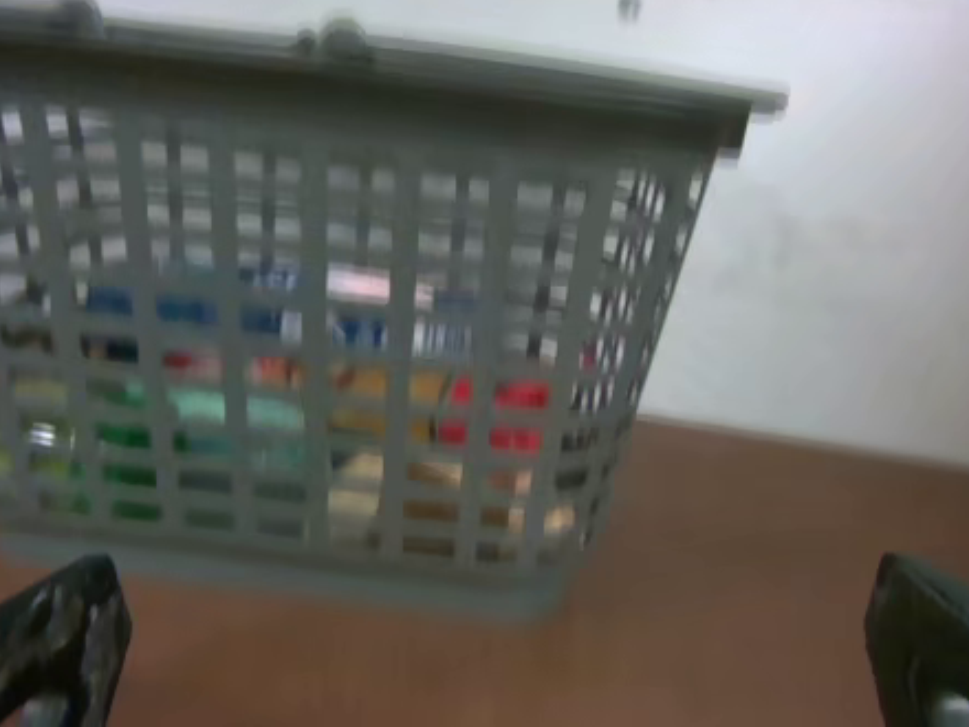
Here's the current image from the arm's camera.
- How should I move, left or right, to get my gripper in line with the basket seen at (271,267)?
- Left.
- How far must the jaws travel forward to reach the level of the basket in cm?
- ~20.4cm.
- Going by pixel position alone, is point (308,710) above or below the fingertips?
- Below.
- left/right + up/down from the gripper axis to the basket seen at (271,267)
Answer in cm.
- Left 9.6cm / down 2.7cm.
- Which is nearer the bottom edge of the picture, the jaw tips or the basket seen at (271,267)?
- The jaw tips.
